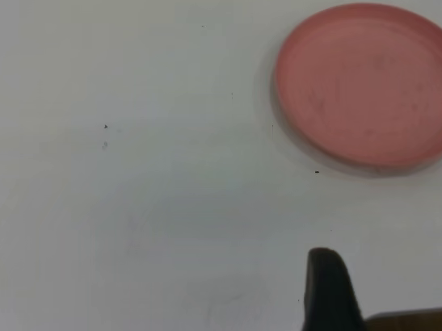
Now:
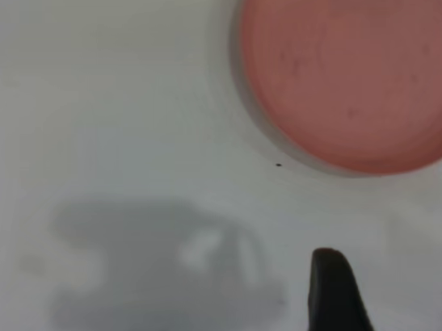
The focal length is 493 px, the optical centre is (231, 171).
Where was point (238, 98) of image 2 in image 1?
[280, 129]
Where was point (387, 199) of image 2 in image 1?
[409, 191]
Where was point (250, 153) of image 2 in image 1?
[292, 165]
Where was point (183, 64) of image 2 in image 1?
[238, 110]
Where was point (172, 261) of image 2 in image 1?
[239, 244]
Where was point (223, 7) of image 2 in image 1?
[263, 74]
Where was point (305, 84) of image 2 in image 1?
[329, 116]
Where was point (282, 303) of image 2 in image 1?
hidden
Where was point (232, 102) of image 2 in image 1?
[275, 131]
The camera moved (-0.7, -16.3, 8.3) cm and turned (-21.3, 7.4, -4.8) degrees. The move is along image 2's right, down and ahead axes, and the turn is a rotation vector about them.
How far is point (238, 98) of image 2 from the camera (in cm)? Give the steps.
In image 1: (280, 129)
Lens distortion: small
Without the rotation = (280, 129) rotated by (21.3, -7.4, 4.8) degrees = (229, -68)
Shift in y = -68 - 98 = -166 px
Pixels from centre = -68 - 171 = -239 px
Depth = (focal length · move down - pixels from centre · move ahead) / shift = (493 · (-16.3) - (-239) · 8.3) / (-166) = (-8035.9 - (-1983.7)) / (-166) = -6052.2 / (-166) = 36.5 cm
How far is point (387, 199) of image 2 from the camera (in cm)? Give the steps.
In image 1: (409, 191)
Lens distortion: small
Without the rotation = (409, 191) rotated by (21.3, -7.4, 4.8) degrees = (352, 17)
Shift in y = 17 - 199 = -182 px
Pixels from centre = 17 - 171 = -154 px
Depth = (focal length · move down - pixels from centre · move ahead) / shift = (493 · (-16.3) - (-154) · 8.3) / (-182) = (-8035.9 - (-1278.2)) / (-182) = -6757.7 / (-182) = 37.1 cm
